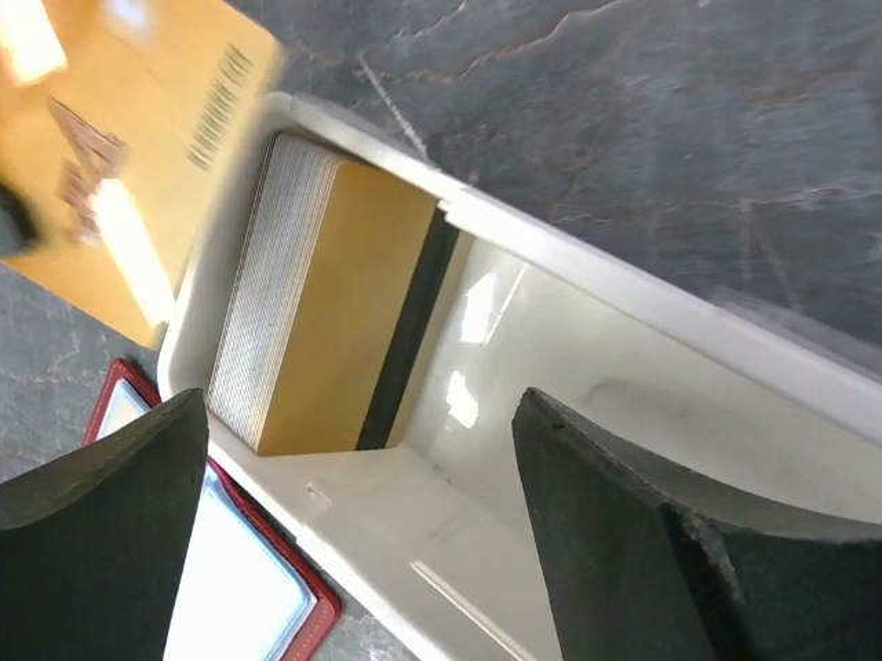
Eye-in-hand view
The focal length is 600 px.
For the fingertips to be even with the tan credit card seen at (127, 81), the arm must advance 1.1 inches.
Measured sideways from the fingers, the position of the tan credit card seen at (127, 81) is 1.7 inches to the left.
